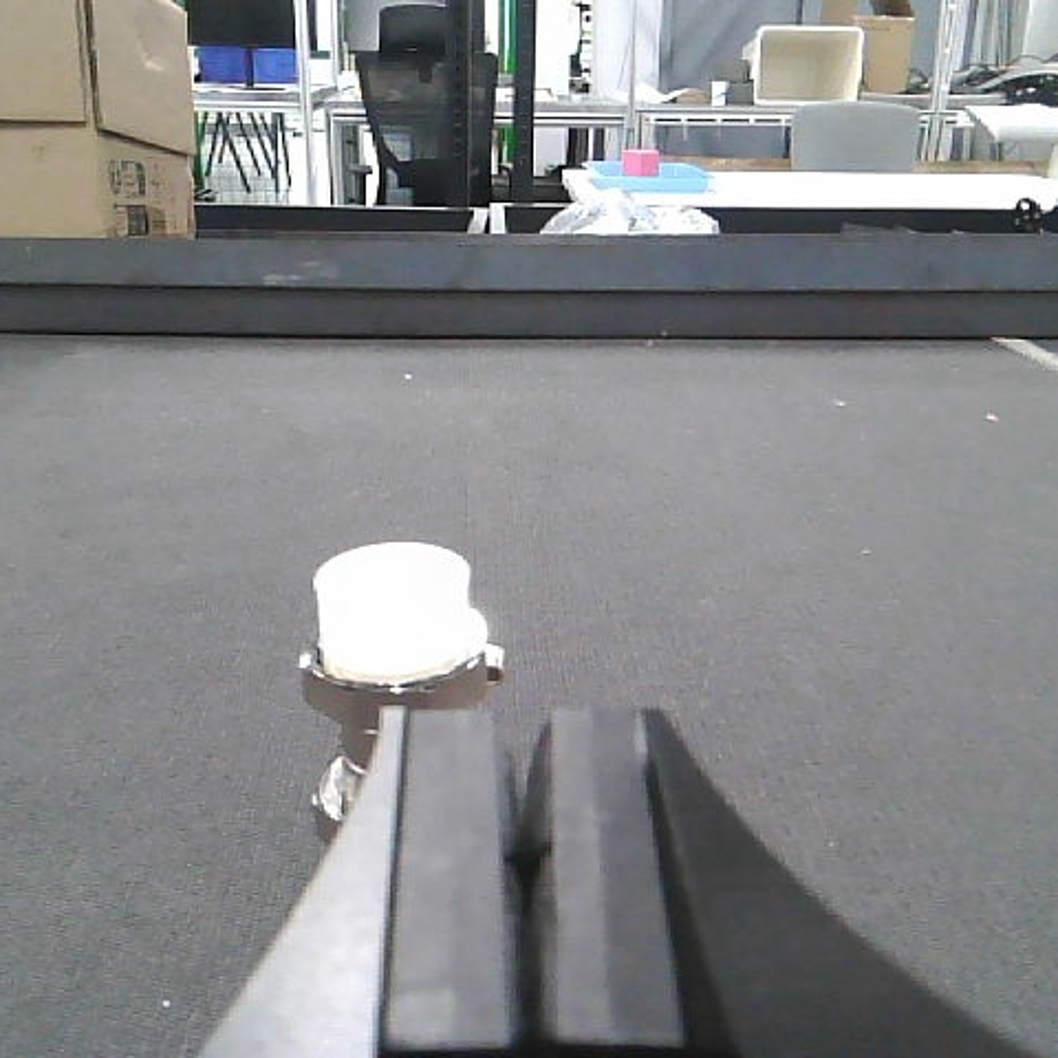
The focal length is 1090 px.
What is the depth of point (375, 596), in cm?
26.5
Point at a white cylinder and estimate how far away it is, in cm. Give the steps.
Pixel: (397, 622)
Endpoints: (319, 629), (467, 596)
Span in the image = √((467 - 319)² + (629 - 596)²) = 152 px
Actual span ≈ 3.8 cm
Distance = focal length · actual span / span in the image = 1090 · 3.8 / 152 = 27.2 cm
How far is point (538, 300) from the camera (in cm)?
87.7
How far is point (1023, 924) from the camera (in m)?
0.308
